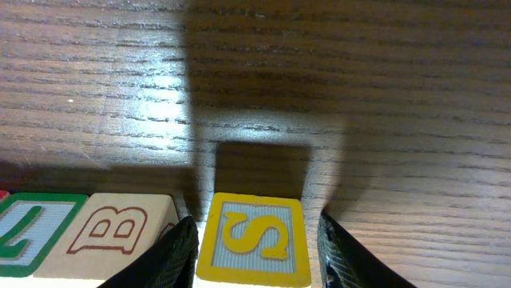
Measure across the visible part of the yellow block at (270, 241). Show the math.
True span ≈ 2.9 cm
Opposite edges: (204, 236), (306, 245)
Span in the image = sqrt((306 - 204)^2 + (245 - 236)^2) = 102 px
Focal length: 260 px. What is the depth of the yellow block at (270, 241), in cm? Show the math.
Distance from the camera = focal length * true span / span in the image = 260 * 2.9 / 102 = 7.4 cm
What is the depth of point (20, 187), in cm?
9.1
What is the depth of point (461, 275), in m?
0.112
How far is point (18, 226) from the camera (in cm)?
8.0
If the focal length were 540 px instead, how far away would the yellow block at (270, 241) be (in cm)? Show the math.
Distance from the camera = focal length * true span / span in the image = 540 * 2.9 / 102 = 15.4 cm
